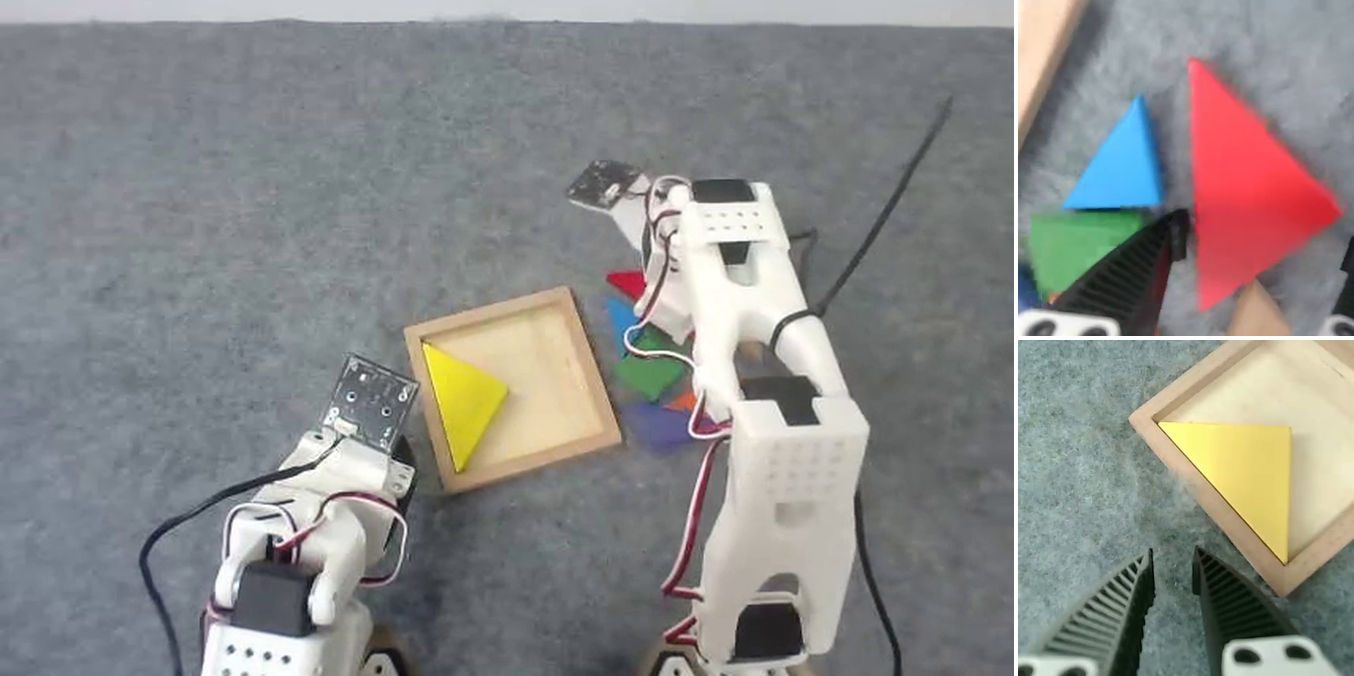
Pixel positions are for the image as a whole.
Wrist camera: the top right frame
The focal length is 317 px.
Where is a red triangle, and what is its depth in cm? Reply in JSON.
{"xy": [1248, 189], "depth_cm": 10.1}
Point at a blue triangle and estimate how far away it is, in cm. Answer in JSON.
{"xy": [1118, 178], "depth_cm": 9.8}
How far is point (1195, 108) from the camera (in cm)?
9.1
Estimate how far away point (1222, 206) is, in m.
0.104
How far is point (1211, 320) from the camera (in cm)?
14.1
